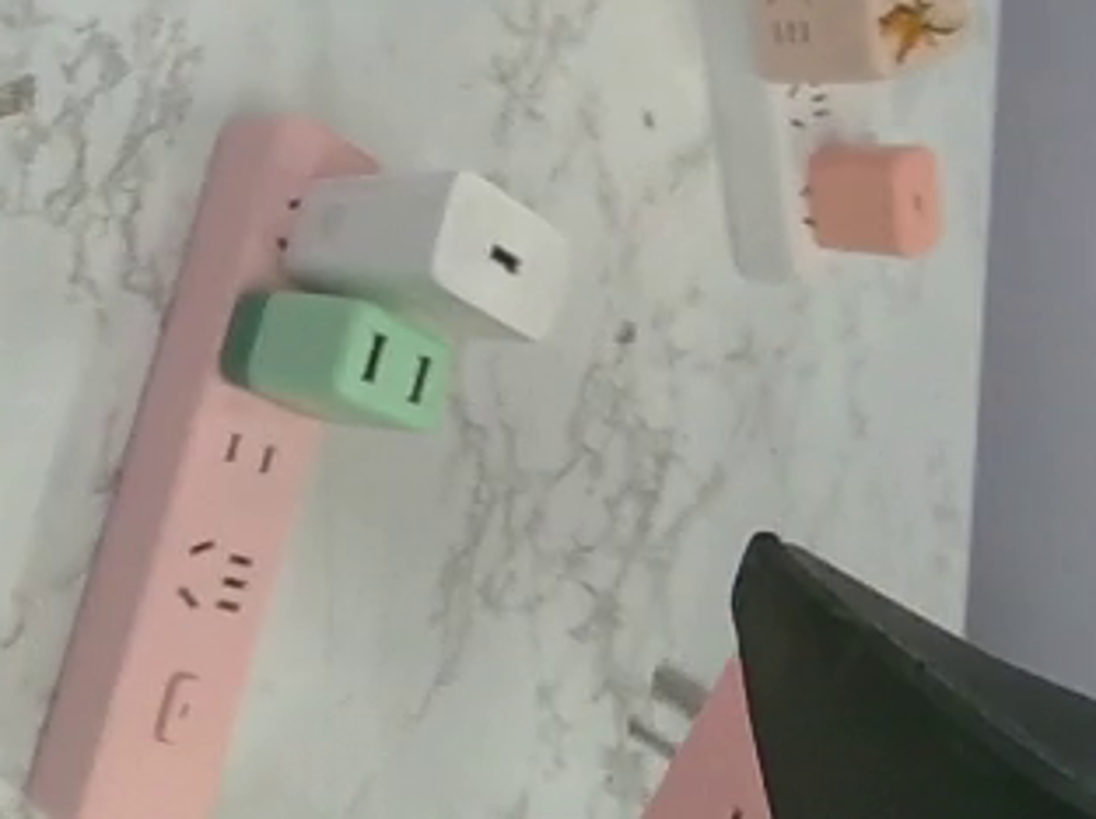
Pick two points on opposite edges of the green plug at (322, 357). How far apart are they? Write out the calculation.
Real span ≈ 5.9 cm
Opposite edges: (230, 346), (449, 373)
Span in the image = √((449 - 230)² + (373 - 346)²) = 221 px
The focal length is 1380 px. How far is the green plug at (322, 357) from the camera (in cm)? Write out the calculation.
Depth = focal length · real span / span in the image = 1380 · 5.9 / 221 = 36.8 cm
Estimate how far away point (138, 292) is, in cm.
37.8
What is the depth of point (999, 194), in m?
0.84
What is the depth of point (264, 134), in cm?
37.8
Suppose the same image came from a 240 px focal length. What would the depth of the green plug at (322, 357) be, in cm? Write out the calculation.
Depth = focal length · real span / span in the image = 240 · 5.9 / 221 = 6.4 cm
